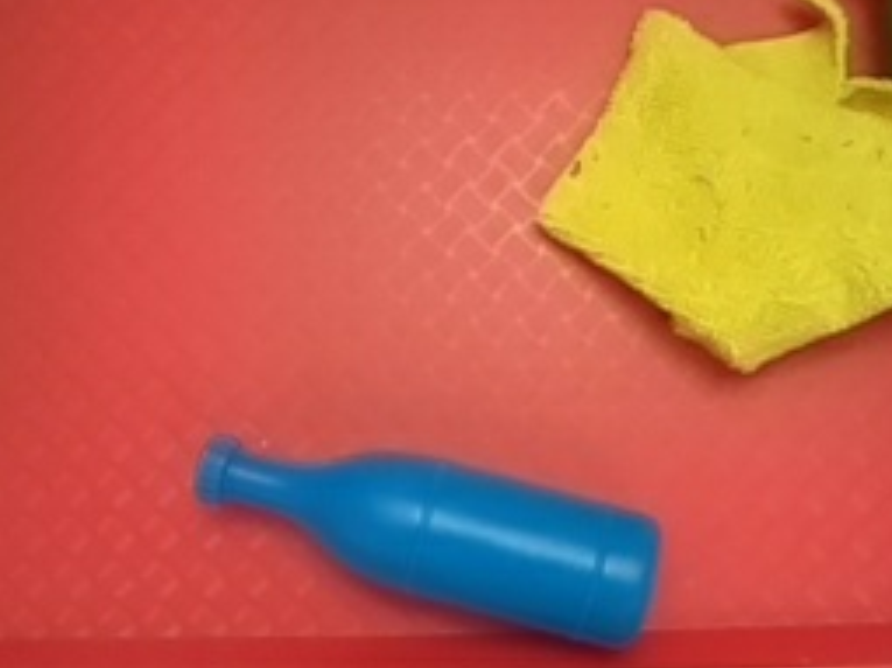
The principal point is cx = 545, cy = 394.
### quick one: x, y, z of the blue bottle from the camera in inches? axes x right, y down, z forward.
-1.0, 1.3, 10.5

